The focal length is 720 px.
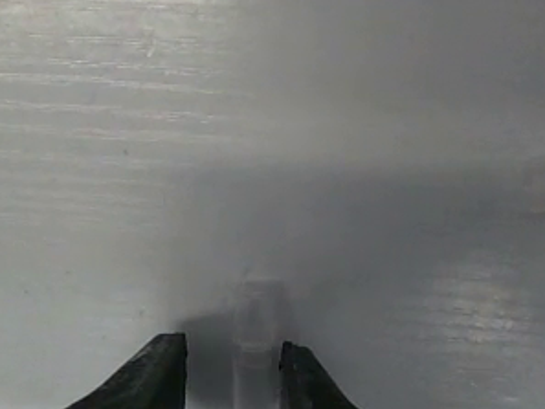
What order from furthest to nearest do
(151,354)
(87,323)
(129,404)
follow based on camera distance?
(87,323) > (151,354) > (129,404)

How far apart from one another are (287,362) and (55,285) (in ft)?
0.18

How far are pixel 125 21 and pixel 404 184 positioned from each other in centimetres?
6.0

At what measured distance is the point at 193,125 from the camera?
139 mm

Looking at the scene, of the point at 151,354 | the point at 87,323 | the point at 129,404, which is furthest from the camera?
the point at 87,323

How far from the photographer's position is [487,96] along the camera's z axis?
136 millimetres

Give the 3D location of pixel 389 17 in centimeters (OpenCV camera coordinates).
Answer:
(2.1, -3.3, 13.3)

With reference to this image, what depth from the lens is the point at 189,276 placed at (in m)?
0.15

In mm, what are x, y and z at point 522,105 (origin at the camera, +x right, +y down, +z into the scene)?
(46, -18, 136)

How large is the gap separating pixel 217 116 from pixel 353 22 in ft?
0.10

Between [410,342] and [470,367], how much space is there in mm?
14

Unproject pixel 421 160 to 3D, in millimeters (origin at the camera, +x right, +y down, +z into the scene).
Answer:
(28, -8, 139)

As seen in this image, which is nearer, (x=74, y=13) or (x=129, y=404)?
(x=129, y=404)

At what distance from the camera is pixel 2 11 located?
0.14 m

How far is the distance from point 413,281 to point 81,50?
0.08 meters

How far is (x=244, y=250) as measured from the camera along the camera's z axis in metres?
0.14

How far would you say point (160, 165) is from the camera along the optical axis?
0.14 meters

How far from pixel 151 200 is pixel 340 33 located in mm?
48

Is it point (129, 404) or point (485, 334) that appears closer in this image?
point (129, 404)

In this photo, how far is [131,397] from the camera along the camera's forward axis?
104 millimetres

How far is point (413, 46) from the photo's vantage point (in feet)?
0.44

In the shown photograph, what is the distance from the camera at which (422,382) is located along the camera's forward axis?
0.497 ft

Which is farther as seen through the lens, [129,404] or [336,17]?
[336,17]
